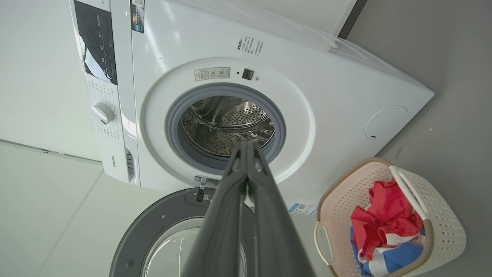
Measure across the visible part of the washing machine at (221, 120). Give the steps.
Real size ≈ 88.6 cm
Edge pixels: (98, 140), (427, 88)
Apparent size = sqrt((427 - 98)^2 + (140 - 88)^2) = 333 px
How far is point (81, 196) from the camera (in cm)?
117.4
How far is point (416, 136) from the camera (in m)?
0.50
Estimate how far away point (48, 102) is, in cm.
107.1
